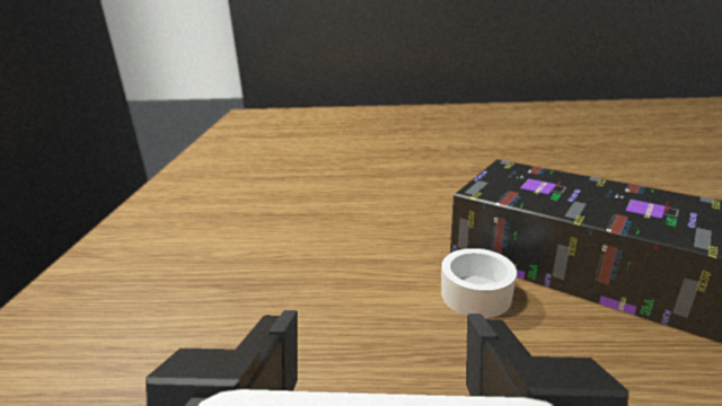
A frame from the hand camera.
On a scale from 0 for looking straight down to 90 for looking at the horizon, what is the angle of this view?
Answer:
64 deg
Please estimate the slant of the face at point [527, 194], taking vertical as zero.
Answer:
90 deg
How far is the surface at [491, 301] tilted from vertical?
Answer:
2 deg
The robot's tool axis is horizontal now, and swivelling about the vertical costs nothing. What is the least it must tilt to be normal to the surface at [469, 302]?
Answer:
2 deg
